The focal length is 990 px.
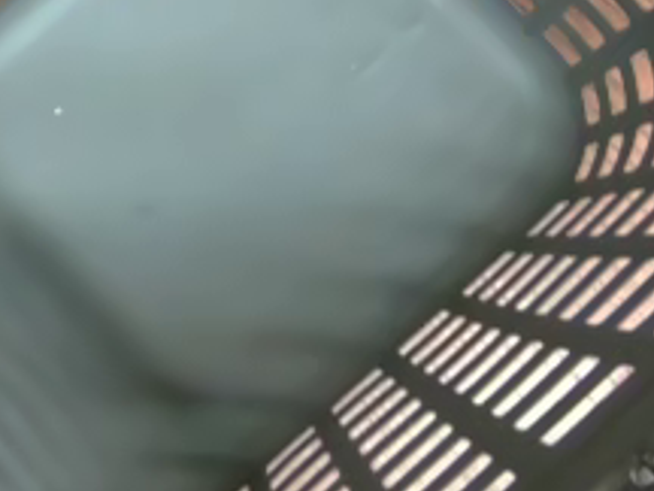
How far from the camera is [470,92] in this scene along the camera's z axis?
0.449 m

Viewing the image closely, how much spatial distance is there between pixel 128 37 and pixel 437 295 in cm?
18.0

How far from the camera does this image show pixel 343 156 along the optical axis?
0.444 metres

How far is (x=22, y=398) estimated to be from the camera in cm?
42.9

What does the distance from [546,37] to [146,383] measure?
22.9cm

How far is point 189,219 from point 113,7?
4.10 inches

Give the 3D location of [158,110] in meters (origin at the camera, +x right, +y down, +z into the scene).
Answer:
(-0.077, -0.061, 0.439)

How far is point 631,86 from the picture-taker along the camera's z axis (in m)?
0.384

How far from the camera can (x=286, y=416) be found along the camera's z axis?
1.433 ft

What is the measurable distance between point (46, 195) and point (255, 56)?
0.375ft

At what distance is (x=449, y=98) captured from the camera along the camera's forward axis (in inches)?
17.66

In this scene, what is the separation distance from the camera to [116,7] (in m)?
0.439

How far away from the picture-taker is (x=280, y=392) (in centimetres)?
43.8

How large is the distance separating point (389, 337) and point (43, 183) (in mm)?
168

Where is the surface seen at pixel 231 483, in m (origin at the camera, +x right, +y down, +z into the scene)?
(-0.043, 0.103, 0.433)

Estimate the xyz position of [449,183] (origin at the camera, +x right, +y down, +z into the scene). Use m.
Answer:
(0.052, -0.028, 0.446)

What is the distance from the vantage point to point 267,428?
0.436m

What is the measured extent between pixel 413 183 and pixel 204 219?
0.309 feet
